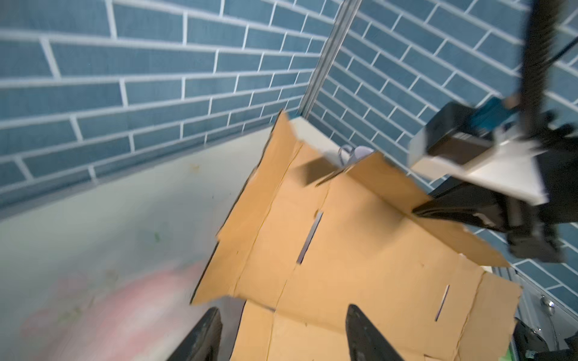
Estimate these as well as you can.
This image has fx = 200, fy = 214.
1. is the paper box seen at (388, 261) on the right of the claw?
yes
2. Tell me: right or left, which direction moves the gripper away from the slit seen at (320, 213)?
left
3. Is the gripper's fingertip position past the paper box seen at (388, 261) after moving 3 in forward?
no
